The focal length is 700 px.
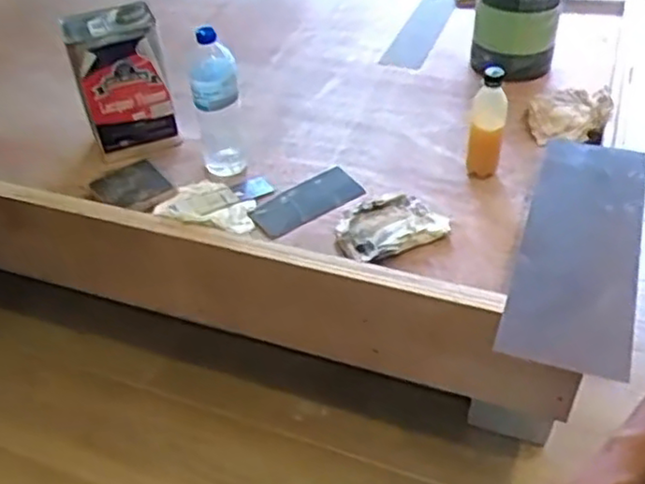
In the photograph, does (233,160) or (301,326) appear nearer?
(301,326)

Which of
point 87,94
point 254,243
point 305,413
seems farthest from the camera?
point 305,413

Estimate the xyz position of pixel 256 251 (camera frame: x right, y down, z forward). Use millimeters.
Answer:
(-96, 14, 1029)

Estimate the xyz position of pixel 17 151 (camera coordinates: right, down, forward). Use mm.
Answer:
(-554, -165, 1269)

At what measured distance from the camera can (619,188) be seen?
3.639 feet

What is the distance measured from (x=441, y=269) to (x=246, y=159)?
0.39 m

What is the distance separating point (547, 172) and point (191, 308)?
614mm

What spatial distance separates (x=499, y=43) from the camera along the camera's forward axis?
1.33 m

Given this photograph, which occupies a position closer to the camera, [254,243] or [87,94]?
[254,243]

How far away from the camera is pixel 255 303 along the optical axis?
110.5 cm

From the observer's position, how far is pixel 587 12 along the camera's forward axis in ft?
5.00

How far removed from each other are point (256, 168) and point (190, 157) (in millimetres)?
122

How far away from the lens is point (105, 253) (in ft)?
3.67

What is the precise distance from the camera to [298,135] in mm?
1279

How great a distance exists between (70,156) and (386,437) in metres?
0.75

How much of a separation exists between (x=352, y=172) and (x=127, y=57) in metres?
0.41

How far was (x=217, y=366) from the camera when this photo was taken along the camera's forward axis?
1358 millimetres

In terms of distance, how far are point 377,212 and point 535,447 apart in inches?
20.25

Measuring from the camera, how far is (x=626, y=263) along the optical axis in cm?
97.5

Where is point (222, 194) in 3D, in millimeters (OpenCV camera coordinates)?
(-166, -79, 1165)

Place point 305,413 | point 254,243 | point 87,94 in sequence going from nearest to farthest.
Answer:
point 254,243
point 87,94
point 305,413

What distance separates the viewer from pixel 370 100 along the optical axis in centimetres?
134.8

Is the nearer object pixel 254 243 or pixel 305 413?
pixel 254 243
